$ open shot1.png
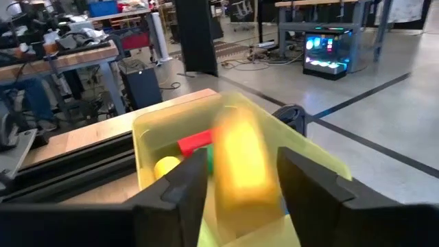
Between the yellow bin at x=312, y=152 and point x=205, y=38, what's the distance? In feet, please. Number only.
10.3
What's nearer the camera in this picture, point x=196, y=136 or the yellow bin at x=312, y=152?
yellow bin at x=312, y=152
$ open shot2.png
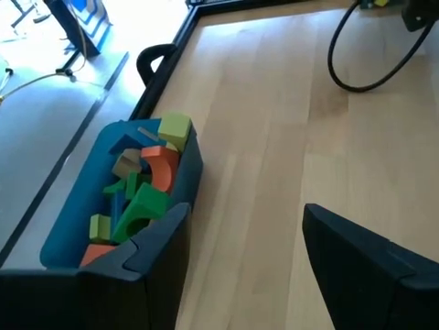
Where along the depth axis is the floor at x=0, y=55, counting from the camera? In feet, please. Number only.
10.6
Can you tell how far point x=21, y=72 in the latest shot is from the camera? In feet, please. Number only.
9.3
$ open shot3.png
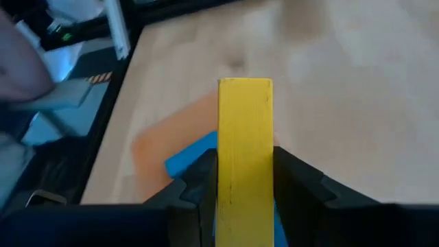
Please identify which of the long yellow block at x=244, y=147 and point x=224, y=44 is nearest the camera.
long yellow block at x=244, y=147
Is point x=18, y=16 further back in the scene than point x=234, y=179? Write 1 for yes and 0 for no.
1
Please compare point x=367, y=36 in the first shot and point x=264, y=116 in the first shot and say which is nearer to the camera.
point x=264, y=116 in the first shot
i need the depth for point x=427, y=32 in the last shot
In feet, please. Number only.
1.0
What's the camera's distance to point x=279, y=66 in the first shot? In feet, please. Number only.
10.5
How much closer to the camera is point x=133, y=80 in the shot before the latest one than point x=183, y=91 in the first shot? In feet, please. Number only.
1.6
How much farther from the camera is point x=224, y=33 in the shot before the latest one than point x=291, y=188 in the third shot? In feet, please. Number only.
1.6
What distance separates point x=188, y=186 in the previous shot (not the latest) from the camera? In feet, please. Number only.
1.1
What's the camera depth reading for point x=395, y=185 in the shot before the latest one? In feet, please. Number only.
1.0
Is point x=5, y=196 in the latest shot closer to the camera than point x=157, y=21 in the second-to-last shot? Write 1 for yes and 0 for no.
1
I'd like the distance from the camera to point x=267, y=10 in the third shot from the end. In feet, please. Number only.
12.3
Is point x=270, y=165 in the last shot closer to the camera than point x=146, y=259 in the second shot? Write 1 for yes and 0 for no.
0
